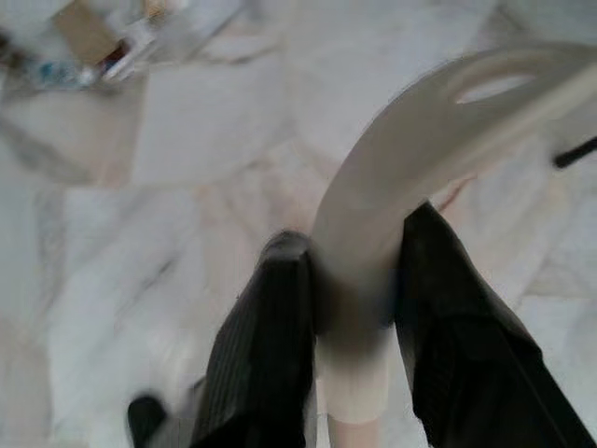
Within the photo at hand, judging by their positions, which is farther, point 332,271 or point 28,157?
point 28,157

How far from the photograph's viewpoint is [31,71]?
2.831 ft

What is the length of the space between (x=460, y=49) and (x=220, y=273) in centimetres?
70.8

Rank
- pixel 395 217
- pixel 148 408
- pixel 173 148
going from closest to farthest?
1. pixel 395 217
2. pixel 148 408
3. pixel 173 148

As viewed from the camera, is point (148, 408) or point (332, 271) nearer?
point (332, 271)

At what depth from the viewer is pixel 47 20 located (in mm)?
902

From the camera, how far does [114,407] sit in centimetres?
68.9

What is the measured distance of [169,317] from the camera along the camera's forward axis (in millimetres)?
716

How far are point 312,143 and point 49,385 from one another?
0.686 m

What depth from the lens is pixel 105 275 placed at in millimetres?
749

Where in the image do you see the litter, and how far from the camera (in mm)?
(103, 47), 806 mm

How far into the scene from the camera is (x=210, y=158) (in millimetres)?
800

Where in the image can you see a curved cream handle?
(420, 140)

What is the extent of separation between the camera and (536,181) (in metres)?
0.753

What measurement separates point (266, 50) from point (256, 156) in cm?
25.5

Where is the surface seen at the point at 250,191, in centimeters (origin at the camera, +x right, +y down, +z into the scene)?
(-9.7, -5.7, 76.6)

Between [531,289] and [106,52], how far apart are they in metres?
0.974

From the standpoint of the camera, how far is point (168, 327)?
713 millimetres

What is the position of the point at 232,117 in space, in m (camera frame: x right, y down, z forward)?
(-0.143, -0.224, 0.823)
